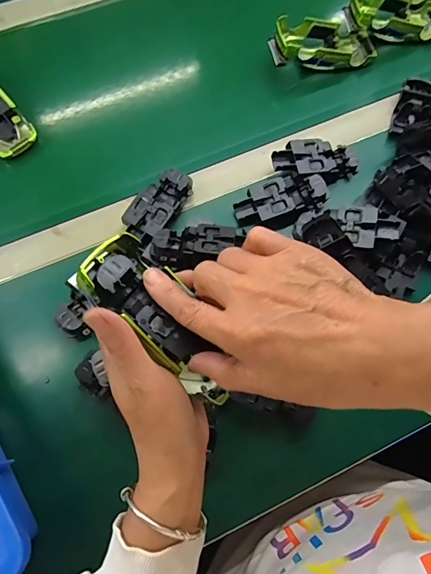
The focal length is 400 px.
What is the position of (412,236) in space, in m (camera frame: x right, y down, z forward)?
(0.204, -0.052, 0.412)

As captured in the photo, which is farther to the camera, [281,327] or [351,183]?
[351,183]

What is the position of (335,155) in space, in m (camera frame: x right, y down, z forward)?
(0.137, -0.150, 0.455)

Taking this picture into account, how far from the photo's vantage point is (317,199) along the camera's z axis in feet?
1.40

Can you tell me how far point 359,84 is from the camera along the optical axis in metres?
0.53

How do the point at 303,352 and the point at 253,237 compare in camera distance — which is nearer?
the point at 303,352

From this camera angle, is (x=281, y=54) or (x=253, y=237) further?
(x=281, y=54)

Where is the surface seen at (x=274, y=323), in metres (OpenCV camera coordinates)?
(0.031, 0.020, 0.212)

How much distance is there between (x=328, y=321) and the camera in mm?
209

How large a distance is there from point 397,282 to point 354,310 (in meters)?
0.22

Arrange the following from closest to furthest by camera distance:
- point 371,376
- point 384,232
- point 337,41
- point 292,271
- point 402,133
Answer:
point 371,376 < point 292,271 < point 384,232 < point 402,133 < point 337,41

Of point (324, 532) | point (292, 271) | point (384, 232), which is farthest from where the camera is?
point (384, 232)

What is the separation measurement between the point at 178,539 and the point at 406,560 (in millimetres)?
134

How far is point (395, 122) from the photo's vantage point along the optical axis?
1.569 feet

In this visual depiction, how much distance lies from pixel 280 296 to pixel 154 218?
9.19 inches

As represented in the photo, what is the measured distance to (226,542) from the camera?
40.7cm

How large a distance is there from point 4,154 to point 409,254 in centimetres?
46.0

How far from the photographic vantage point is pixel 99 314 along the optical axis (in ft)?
0.76

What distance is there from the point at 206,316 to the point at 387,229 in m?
0.25

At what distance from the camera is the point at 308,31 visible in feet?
1.67

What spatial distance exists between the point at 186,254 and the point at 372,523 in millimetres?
258

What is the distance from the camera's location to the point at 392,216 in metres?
0.40

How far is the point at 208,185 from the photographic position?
467 mm
